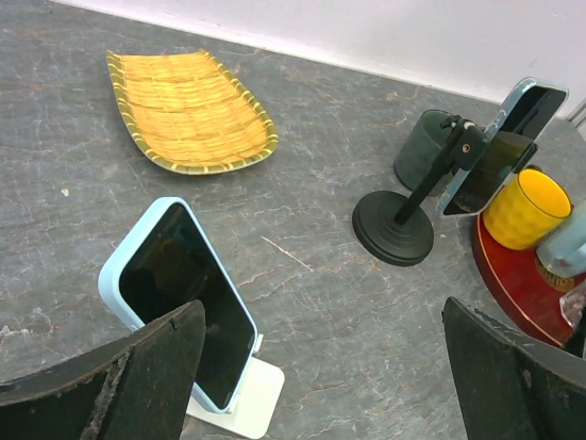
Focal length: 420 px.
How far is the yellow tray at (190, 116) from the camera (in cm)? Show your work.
True size: about 16.7 cm
Edges: (121, 113), (264, 111)
Size in the image = sqrt((264 - 121)^2 + (113 - 111)^2) = 143 px
Distance = focal length * true size / size in the image = 420 * 16.7 / 143 = 49.0 cm
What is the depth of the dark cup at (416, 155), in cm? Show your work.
True size: about 11.2 cm
Edges: (402, 182), (442, 111)
Size in the image = sqrt((442 - 402)^2 + (182 - 111)^2) = 81 px
Distance = focal length * true size / size in the image = 420 * 11.2 / 81 = 58.1 cm
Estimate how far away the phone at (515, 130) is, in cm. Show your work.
True size: about 14.5 cm
Edges: (456, 214), (549, 84)
Size in the image = sqrt((549 - 456)^2 + (214 - 84)^2) = 160 px
Distance = focal length * true size / size in the image = 420 * 14.5 / 160 = 38.1 cm
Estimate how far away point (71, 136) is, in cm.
45.1
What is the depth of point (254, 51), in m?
0.653
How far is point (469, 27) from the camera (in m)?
0.738
